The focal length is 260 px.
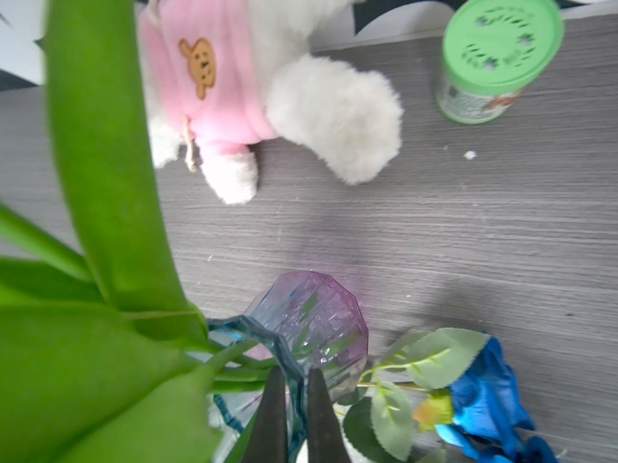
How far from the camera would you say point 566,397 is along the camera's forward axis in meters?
0.178

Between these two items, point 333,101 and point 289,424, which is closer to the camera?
point 289,424

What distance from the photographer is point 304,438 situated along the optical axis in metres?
0.080

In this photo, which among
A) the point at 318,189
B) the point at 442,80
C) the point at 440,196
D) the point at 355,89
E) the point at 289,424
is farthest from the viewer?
the point at 318,189

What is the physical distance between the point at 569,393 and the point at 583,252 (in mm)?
93

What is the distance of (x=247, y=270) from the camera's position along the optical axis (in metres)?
0.267

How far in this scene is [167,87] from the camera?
0.213 meters

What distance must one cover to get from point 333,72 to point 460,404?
216mm

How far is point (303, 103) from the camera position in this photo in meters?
0.187

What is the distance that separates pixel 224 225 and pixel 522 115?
28.7 centimetres

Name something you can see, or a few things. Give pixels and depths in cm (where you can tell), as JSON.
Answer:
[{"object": "vase", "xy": [315, 321]}, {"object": "canister", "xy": [491, 61], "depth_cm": 17.3}]

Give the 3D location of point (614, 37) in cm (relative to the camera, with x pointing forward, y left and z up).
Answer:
(19.9, -23.5, 13.9)

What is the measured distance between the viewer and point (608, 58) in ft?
0.651

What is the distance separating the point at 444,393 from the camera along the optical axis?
0.538 ft

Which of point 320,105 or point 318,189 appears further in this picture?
point 318,189

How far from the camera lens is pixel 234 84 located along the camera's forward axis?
0.203 meters

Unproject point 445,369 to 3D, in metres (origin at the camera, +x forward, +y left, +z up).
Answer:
(0.162, -0.086, -0.081)

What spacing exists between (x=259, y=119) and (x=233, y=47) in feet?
0.160
